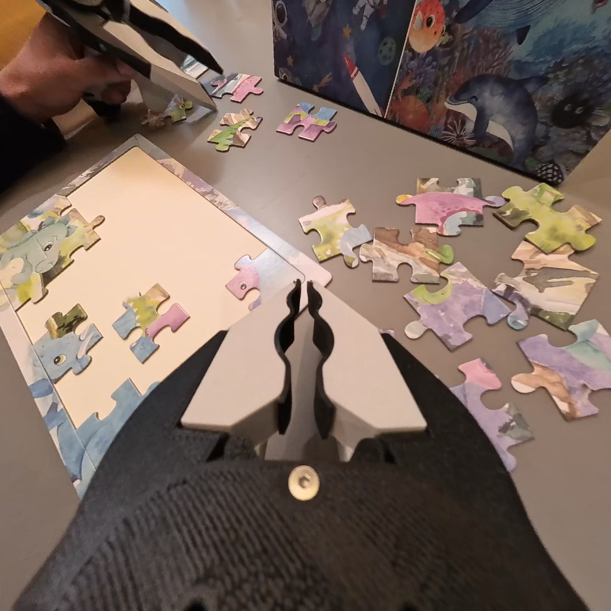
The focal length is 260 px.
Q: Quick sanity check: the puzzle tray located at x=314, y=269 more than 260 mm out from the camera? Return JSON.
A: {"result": false}
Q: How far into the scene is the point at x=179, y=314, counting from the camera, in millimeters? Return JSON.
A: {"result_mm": 198}
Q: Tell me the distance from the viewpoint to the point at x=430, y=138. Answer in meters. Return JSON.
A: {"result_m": 0.226}
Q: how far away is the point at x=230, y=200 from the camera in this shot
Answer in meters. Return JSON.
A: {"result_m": 0.236}
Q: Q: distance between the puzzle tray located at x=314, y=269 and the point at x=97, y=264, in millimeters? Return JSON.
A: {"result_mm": 198}
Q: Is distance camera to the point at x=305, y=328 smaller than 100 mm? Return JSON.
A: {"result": false}
